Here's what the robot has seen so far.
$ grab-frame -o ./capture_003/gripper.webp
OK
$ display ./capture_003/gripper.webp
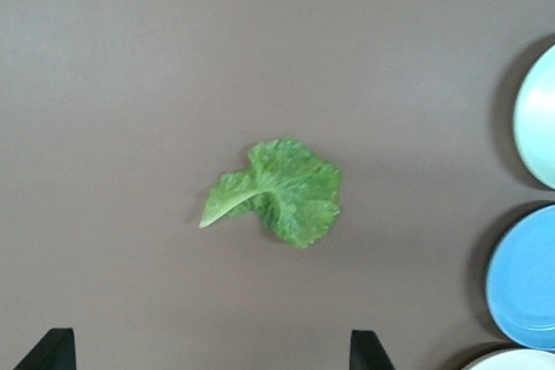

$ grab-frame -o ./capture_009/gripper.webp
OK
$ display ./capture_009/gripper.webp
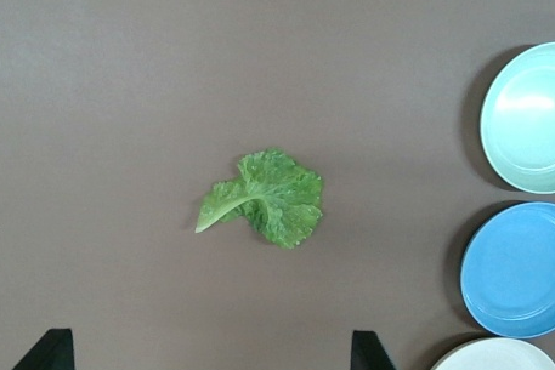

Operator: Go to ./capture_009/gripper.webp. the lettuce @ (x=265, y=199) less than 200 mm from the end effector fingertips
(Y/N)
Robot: N
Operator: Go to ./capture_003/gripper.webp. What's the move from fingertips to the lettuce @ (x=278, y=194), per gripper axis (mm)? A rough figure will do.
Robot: 52 mm right, then 12 mm up, then 382 mm forward
